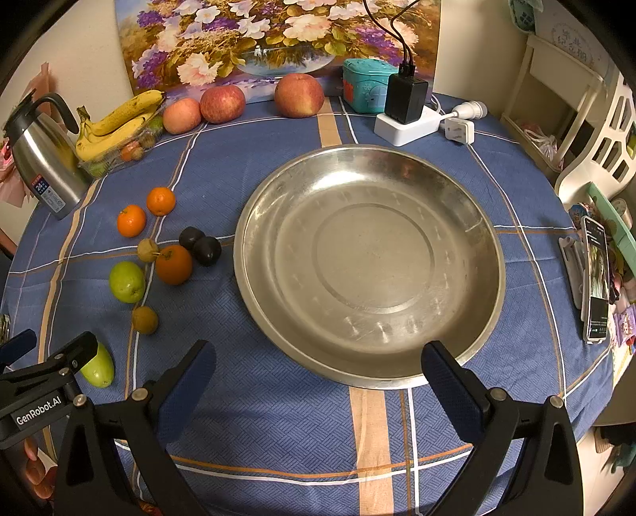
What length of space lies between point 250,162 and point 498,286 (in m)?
0.295

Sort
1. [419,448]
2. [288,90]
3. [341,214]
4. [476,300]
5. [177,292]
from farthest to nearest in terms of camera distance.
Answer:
[288,90] → [341,214] → [177,292] → [476,300] → [419,448]

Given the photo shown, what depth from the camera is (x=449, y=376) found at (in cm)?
7.4

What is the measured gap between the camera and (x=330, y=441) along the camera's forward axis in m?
0.144

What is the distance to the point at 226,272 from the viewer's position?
0.679 feet

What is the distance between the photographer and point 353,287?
20.0 centimetres

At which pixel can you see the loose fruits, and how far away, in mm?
[174,264], 184 mm

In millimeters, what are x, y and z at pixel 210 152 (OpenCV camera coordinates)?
(-150, -168, 288)

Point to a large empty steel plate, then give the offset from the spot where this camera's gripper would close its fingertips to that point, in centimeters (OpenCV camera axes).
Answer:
(370, 258), offset (4.6, -4.9, 8.3)

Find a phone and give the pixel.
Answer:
[596,278]

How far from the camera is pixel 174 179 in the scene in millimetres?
269

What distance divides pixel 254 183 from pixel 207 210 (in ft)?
0.197

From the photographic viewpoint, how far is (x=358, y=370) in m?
0.147

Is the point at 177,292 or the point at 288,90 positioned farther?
the point at 288,90

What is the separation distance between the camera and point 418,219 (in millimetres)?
229

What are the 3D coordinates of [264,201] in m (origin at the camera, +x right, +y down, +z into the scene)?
(-0.048, -0.064, 0.210)

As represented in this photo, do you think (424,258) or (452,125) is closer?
(424,258)

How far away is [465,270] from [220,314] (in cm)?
22.5

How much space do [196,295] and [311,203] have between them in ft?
0.464

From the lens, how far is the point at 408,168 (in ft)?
0.768
